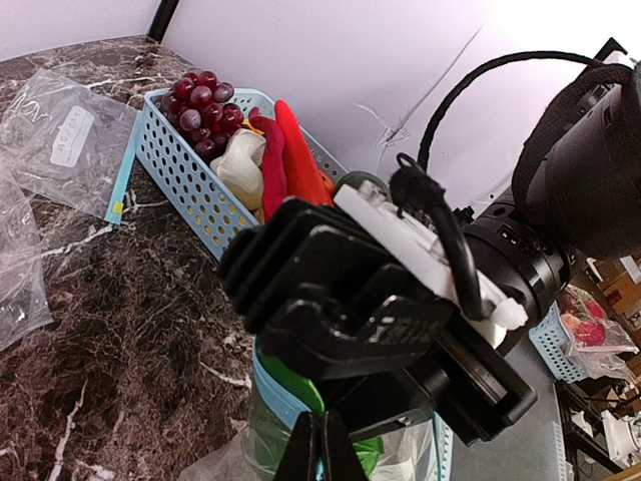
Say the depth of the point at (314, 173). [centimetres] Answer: 37.8 cm, roughly.
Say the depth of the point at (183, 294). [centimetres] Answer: 30.0 cm, roughly.
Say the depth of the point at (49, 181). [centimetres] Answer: 27.5 cm, roughly.
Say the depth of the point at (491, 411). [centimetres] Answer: 9.8 cm, roughly.
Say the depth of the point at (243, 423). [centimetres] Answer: 25.1 cm, roughly.
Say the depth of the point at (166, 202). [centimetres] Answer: 35.8 cm, roughly.
